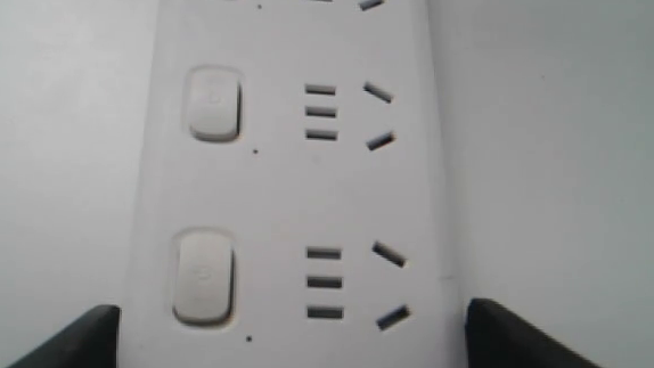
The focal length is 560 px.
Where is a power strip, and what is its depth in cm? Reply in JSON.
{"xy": [310, 338], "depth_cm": 10.9}
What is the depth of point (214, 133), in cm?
12.4
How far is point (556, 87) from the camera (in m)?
0.175
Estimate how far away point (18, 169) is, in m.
0.146
